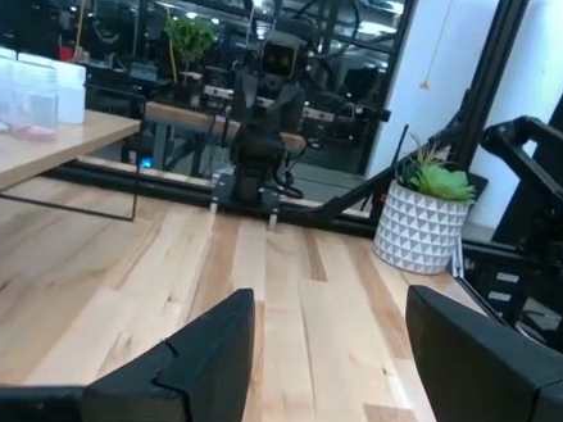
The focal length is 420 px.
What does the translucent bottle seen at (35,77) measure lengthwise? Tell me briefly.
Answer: close to 6.2 cm
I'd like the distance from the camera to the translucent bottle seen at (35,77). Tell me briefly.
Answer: Depth: 34.4 cm.
